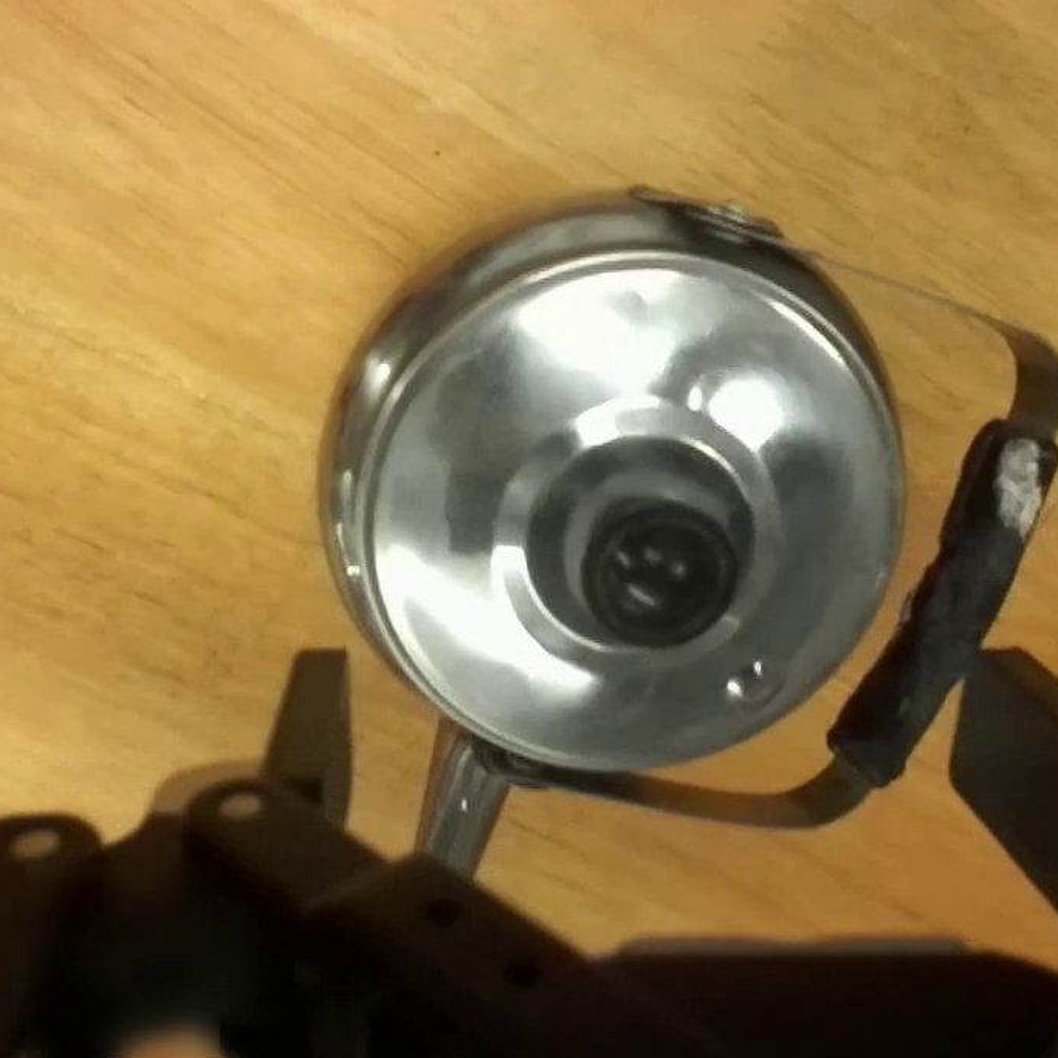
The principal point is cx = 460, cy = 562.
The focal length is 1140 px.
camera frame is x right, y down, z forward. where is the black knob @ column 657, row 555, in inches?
[1.2, -0.1, 6.8]
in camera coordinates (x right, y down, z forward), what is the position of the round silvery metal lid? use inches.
[0.9, -0.4, 6.8]
